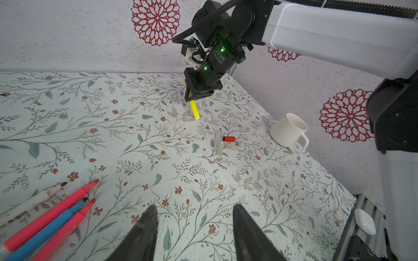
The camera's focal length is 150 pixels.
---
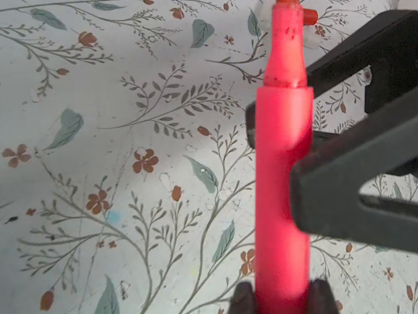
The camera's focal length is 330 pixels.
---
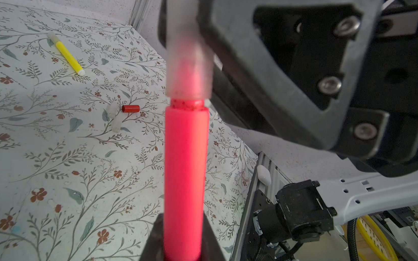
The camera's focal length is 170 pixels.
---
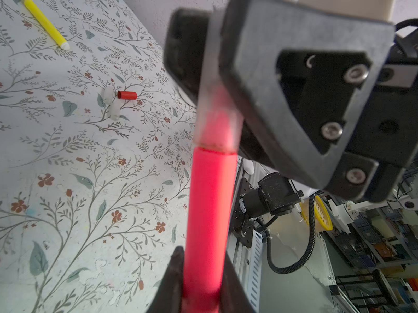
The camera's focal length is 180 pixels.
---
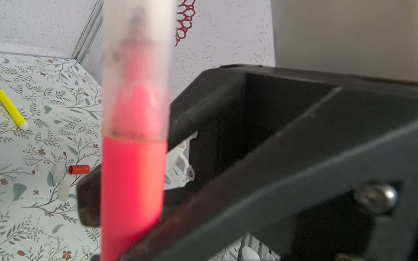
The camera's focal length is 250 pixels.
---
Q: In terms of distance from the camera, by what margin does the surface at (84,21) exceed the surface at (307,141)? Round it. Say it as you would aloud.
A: Sixty-six centimetres.
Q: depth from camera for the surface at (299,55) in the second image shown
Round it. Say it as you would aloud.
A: Eight centimetres.
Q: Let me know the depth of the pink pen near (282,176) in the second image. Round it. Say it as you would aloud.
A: Eight centimetres.
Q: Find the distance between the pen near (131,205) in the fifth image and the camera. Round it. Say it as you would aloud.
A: Six centimetres.
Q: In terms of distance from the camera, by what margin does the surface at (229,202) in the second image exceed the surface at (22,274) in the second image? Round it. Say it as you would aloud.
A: Five centimetres.
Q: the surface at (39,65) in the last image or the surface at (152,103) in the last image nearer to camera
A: The surface at (152,103) in the last image.
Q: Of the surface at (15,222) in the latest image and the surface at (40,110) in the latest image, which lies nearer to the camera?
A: The surface at (15,222) in the latest image.
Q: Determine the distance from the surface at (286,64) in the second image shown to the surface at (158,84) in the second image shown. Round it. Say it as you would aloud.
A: Twenty centimetres.
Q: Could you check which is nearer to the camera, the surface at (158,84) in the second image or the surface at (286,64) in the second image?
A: The surface at (286,64) in the second image.
